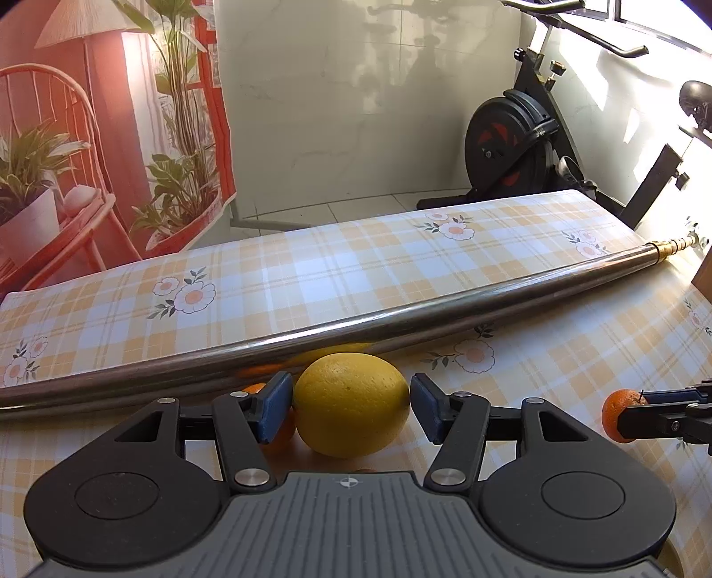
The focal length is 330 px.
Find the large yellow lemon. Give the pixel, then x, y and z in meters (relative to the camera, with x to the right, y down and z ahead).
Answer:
[352, 405], at (0.001, 0.042, 0.130)

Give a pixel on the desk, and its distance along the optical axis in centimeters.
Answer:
(556, 369), 20.7 centimeters

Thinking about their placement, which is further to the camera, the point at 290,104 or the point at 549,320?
the point at 290,104

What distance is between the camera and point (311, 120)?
3.565 feet

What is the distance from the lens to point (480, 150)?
1132 millimetres

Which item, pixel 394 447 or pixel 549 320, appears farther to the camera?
pixel 549 320

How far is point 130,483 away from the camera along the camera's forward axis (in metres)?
0.05

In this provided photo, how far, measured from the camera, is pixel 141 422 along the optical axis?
0.263 ft

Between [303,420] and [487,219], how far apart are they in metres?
0.32

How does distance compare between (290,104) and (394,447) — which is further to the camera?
(290,104)

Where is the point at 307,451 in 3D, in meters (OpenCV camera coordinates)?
(-0.024, 0.084, 0.171)

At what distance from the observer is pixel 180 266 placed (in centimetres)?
29.8

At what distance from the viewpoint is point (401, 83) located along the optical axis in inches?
42.94

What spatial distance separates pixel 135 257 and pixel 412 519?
0.79 meters

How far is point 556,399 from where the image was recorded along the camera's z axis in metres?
0.19

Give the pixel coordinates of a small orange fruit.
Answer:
(281, 429)

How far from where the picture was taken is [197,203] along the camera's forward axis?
0.83 meters

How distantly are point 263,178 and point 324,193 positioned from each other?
264 mm

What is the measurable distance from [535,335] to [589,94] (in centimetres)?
121.8

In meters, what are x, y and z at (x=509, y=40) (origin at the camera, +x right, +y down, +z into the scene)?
(0.725, -1.187, 1.034)
